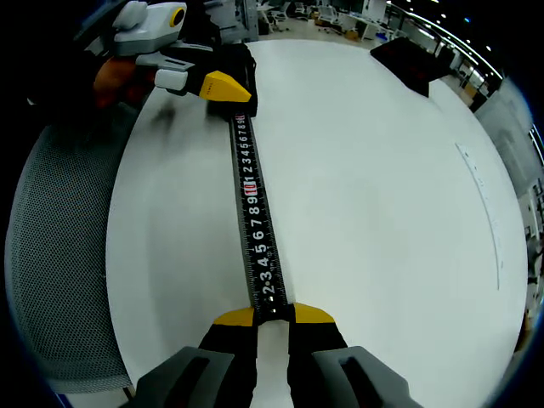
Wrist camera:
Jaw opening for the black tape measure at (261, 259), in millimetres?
21 millimetres
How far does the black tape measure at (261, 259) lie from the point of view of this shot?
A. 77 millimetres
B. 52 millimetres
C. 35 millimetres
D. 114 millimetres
D
